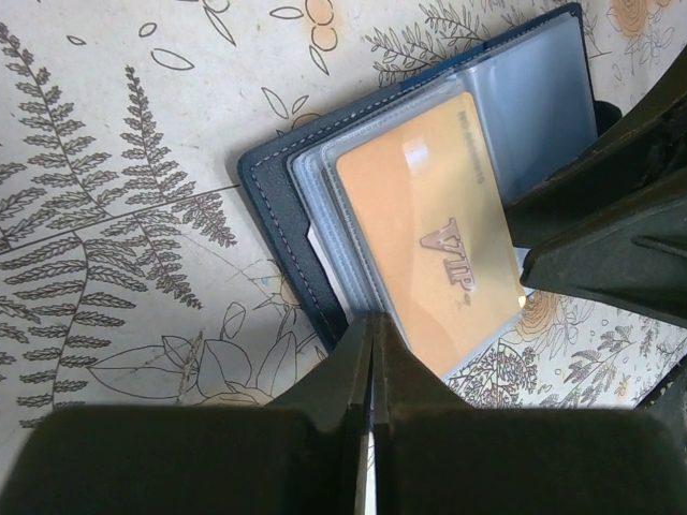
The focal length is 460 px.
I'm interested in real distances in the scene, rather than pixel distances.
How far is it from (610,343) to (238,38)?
23.9 centimetres

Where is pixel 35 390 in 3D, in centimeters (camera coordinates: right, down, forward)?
(-6.9, 3.0, 10.9)

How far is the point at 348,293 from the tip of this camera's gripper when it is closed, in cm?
1.4

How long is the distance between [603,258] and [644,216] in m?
0.017

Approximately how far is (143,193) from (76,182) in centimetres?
1.4

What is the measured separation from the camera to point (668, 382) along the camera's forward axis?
0.956ft

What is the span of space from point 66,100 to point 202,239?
4.3 cm

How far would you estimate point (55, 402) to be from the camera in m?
0.111

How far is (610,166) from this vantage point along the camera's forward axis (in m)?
0.159

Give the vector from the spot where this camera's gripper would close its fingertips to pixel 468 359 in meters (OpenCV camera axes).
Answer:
(0.035, 0.017, 0.016)

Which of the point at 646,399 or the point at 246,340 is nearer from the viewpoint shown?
the point at 246,340

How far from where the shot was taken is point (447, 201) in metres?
0.149

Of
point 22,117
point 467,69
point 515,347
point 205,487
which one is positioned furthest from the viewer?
point 515,347

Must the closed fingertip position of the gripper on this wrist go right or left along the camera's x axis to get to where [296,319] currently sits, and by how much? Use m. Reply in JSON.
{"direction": "left", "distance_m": 0.024}

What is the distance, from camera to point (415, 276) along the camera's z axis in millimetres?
147

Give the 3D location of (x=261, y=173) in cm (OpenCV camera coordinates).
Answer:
(-2.2, -2.3, 12.8)

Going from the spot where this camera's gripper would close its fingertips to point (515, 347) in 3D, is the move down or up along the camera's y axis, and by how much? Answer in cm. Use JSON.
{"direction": "down", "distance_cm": 2.0}

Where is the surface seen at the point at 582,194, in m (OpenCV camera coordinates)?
(0.088, -0.023, 0.163)

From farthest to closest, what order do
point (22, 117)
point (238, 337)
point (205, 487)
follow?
point (238, 337) > point (22, 117) > point (205, 487)

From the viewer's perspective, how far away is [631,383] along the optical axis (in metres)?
0.263

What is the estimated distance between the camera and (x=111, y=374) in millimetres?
117

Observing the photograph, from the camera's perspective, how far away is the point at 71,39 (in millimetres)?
108

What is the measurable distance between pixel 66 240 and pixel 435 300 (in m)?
0.105

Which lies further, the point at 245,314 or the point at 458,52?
the point at 458,52

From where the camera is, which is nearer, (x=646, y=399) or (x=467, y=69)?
(x=467, y=69)

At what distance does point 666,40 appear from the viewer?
0.259 meters
